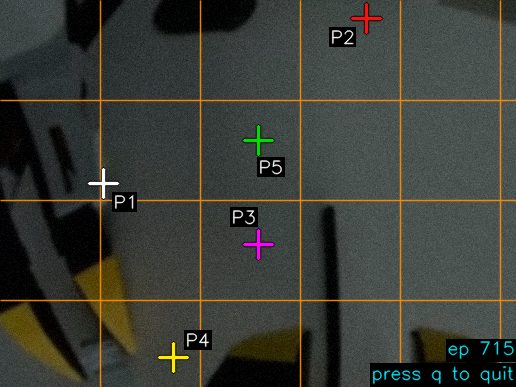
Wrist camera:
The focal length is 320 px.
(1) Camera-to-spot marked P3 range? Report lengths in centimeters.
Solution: 16.5
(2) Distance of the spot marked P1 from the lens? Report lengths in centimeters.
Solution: 12.4
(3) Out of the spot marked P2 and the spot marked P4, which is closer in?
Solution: spot marked P4
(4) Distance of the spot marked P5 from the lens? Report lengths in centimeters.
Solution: 20.0
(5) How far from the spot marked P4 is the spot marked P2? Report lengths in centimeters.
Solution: 33.1
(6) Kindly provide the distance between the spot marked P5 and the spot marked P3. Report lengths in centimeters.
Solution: 6.9
